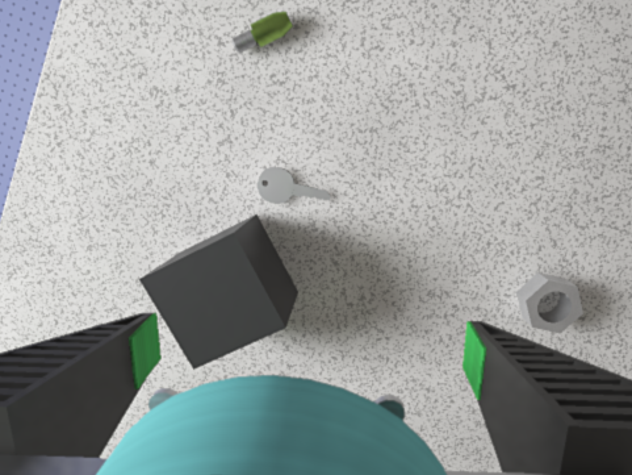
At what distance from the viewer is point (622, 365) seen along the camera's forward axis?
0.299 metres

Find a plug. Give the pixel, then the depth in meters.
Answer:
[263,32], 0.260 meters

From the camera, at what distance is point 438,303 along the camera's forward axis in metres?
0.300

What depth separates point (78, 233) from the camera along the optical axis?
1.016ft

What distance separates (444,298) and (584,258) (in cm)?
9.2

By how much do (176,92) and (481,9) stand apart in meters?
0.188

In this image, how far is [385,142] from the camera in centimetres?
28.1

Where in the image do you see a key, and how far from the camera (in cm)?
[285, 187], 28.8 cm

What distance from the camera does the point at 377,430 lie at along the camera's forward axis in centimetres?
5.9

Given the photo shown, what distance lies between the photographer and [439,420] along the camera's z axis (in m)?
0.318

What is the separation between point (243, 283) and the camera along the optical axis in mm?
245

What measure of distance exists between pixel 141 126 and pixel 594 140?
0.920ft

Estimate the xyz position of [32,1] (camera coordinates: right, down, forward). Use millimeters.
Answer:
(-628, -521, 1038)

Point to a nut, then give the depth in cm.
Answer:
[560, 312], 28.6 cm

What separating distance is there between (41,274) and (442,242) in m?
0.273

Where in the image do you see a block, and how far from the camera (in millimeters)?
(222, 292), 247 millimeters

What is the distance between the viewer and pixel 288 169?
289 mm

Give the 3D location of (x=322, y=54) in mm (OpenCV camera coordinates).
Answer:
(4, -109, 273)
